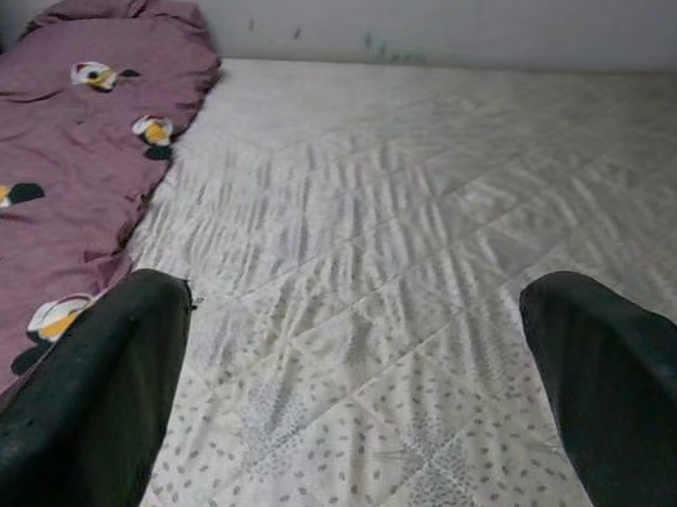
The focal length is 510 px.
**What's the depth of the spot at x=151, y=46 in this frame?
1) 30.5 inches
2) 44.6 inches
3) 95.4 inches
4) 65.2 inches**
2) 44.6 inches

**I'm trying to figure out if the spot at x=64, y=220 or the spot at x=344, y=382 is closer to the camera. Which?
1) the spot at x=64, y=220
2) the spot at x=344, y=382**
2) the spot at x=344, y=382

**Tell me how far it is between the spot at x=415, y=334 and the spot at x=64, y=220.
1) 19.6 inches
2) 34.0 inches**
1) 19.6 inches

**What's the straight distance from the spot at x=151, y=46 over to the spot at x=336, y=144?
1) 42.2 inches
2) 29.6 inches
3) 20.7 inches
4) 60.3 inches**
3) 20.7 inches

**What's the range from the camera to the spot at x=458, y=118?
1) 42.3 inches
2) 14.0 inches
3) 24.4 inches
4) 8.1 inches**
1) 42.3 inches

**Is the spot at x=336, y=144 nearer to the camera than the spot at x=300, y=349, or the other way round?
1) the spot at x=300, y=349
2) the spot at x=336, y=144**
1) the spot at x=300, y=349

